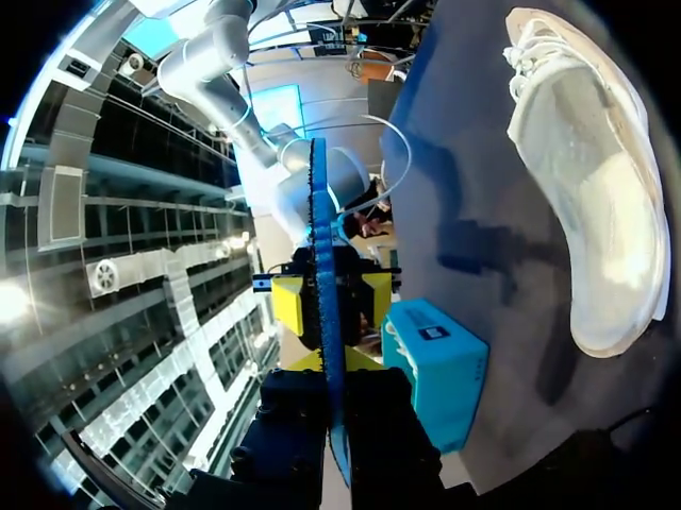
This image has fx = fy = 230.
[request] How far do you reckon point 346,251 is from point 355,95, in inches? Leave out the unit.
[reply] 85.2
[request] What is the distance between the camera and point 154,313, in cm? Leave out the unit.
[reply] 350.1
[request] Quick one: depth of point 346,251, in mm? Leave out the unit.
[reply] 215
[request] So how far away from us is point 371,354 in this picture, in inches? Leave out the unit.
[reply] 84.7
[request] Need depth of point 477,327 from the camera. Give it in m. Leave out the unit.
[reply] 0.350
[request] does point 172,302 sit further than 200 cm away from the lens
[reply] yep
